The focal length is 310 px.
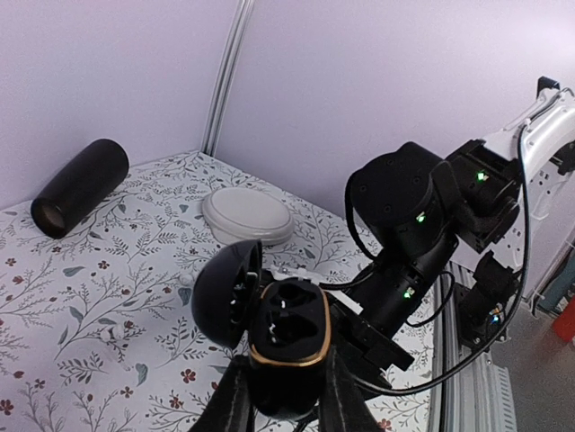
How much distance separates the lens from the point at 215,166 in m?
0.783

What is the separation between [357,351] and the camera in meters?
0.198

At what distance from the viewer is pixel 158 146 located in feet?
2.293

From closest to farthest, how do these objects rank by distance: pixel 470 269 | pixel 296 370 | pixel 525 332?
pixel 296 370
pixel 525 332
pixel 470 269

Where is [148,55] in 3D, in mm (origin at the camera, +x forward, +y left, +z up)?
(539, 284, 325)

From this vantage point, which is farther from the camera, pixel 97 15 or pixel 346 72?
pixel 346 72

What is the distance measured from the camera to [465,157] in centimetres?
25.1

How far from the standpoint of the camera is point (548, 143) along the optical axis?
23.4 cm

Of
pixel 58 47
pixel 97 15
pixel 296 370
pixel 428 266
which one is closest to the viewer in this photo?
pixel 296 370

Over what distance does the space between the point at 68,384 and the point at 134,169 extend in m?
0.514

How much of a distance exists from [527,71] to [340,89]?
0.460m

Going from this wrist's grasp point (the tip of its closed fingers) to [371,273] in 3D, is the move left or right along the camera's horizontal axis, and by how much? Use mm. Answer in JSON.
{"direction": "right", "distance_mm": 71}

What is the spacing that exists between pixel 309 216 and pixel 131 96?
46.9cm

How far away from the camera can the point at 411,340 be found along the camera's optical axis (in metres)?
0.419

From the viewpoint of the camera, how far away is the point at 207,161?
79.8cm

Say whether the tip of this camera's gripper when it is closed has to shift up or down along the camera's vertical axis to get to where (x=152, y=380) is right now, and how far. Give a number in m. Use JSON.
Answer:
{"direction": "down", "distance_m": 0.119}

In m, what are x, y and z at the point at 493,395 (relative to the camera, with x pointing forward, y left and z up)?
(0.338, -0.322, -0.283)

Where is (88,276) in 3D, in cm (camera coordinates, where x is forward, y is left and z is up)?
(34.2, 25.9, -8.5)

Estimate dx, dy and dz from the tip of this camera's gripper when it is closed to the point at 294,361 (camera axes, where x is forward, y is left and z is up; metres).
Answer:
(-0.022, -0.002, 0.014)

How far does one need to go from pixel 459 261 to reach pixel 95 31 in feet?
3.140

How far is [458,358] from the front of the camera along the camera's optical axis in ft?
1.318

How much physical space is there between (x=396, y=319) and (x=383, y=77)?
0.589 metres

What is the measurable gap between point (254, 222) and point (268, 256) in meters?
0.068

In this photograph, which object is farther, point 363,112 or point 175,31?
point 363,112

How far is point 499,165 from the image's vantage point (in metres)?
0.232

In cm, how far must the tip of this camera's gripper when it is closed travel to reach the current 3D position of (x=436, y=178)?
15.6

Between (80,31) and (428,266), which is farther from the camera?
(80,31)
